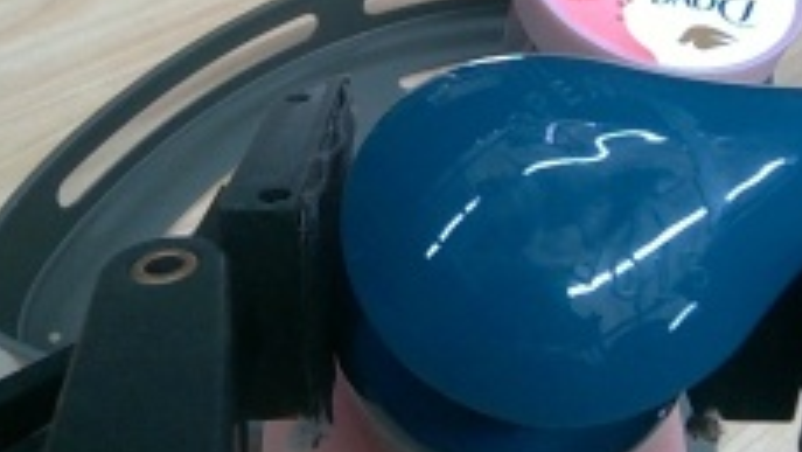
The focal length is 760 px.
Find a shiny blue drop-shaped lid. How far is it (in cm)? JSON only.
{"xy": [593, 222], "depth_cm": 7.2}
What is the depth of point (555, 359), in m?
0.07
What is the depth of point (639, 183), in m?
0.07
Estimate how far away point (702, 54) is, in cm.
23.3
